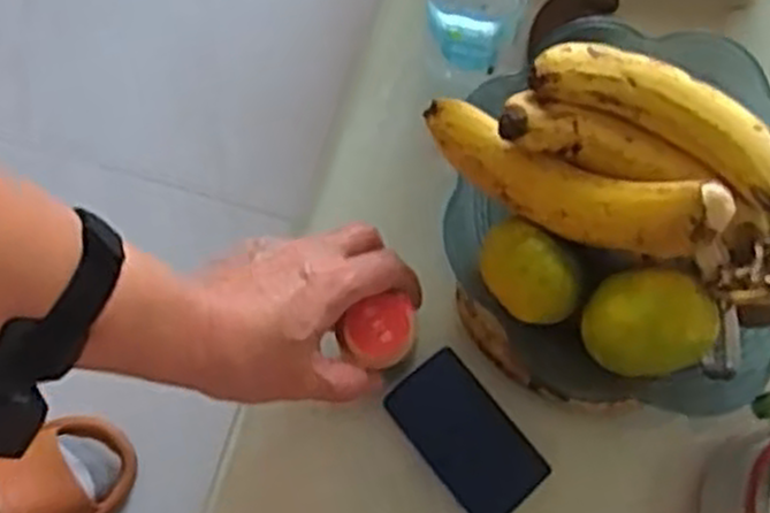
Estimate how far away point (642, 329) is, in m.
0.451
